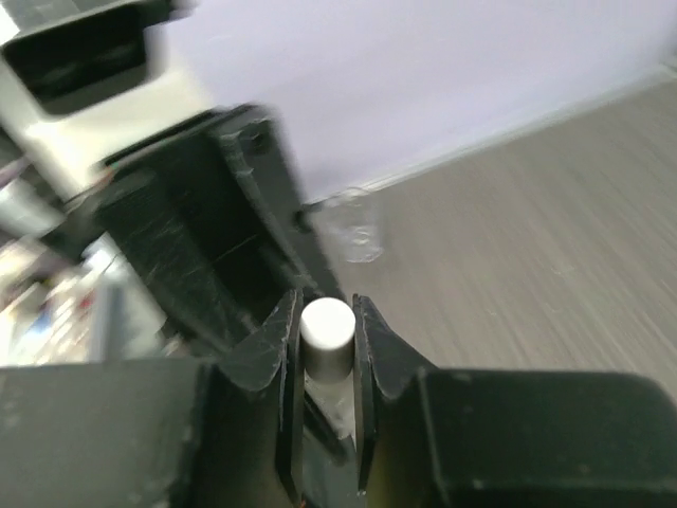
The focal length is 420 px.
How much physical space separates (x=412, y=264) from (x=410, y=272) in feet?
0.04

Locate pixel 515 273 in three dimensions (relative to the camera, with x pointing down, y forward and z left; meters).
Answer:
(0.027, 0.547, -0.233)

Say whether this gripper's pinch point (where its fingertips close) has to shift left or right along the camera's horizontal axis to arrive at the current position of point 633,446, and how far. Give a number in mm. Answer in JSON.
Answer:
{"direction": "right", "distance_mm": 24}

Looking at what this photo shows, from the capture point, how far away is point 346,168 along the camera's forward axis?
734 millimetres

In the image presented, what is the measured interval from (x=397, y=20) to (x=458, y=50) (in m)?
0.11

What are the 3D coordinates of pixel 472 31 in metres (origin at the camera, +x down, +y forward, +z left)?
(-0.310, 0.572, -0.184)

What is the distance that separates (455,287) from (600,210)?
0.23m

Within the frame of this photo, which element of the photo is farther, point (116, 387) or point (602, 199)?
point (602, 199)

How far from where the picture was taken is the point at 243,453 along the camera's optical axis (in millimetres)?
52

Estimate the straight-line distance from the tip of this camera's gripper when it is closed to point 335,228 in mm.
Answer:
520

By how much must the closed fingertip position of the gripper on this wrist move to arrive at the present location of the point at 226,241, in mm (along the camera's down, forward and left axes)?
(-22, 9, 41)

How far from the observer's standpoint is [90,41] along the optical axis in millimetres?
108

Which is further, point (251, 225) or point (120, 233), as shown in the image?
point (251, 225)

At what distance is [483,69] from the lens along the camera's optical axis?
623 mm

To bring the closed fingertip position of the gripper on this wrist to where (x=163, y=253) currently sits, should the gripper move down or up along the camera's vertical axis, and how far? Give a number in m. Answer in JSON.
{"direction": "up", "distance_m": 0.018}

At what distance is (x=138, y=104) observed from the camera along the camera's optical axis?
0.13m

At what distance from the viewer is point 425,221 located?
2.057 feet

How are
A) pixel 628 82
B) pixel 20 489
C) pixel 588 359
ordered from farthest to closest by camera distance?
pixel 628 82, pixel 588 359, pixel 20 489

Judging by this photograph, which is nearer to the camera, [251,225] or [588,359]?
[251,225]

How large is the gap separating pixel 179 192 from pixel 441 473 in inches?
5.16

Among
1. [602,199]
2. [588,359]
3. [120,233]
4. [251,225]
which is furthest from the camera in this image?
[602,199]

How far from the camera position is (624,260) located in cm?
51.7

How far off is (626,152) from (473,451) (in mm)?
715

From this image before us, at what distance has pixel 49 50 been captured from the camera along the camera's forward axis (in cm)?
10.4

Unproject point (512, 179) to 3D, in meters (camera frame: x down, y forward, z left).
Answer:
(-0.112, 0.625, -0.261)

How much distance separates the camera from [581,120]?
2.124 feet

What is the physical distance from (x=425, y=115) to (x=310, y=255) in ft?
1.92
